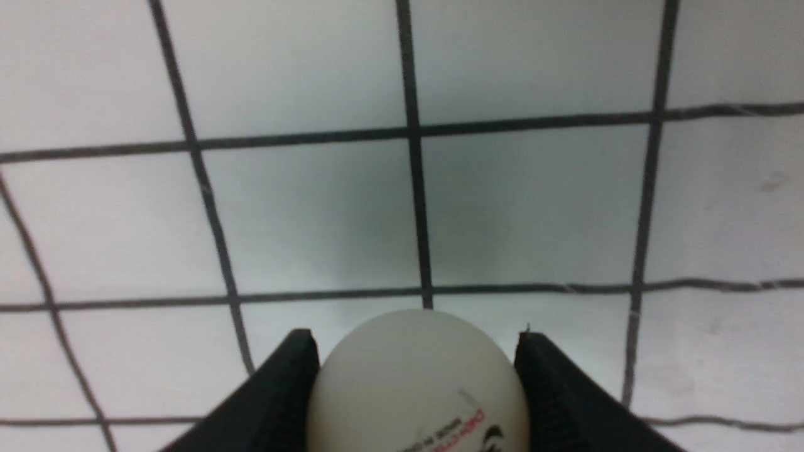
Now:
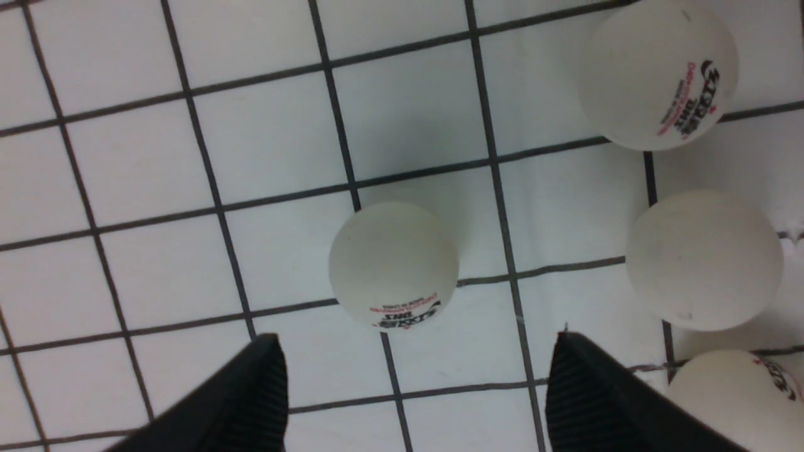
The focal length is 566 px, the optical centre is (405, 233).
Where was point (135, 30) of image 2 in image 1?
out of view
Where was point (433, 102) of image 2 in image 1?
out of view
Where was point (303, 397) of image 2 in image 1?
[233, 120]
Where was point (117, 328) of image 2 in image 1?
out of view
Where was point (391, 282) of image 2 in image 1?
out of view
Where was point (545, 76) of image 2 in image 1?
out of view
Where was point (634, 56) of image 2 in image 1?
out of view
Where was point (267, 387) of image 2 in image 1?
on the gripper
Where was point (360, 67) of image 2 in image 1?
out of view
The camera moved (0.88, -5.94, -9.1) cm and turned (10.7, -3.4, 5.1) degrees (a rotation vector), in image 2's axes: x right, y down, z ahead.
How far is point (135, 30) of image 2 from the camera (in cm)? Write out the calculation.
Match in image 1: out of view, so can't triangulate
Depth ≈ 18.8 cm
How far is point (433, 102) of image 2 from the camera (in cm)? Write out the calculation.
Match in image 1: out of view, so can't triangulate
Depth ≈ 18.2 cm
